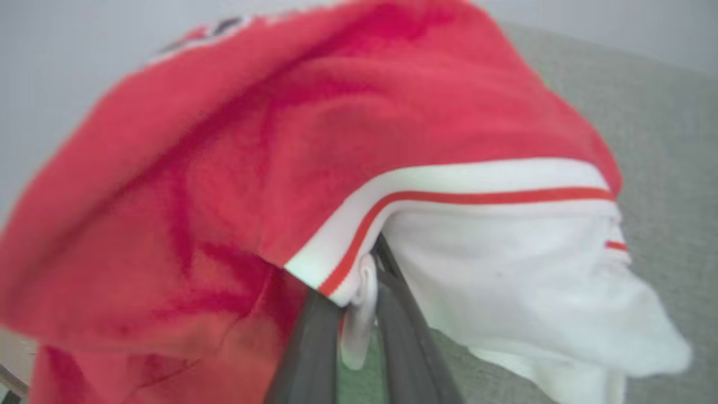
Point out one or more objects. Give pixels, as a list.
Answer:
- garment [313, 169]

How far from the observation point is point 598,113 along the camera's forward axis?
6.98 inches

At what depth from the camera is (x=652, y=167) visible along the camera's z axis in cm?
15.7

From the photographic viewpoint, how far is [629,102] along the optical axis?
7.08 inches

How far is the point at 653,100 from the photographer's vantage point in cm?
18.1

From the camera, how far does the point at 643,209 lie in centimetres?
14.6

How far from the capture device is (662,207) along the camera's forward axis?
146mm
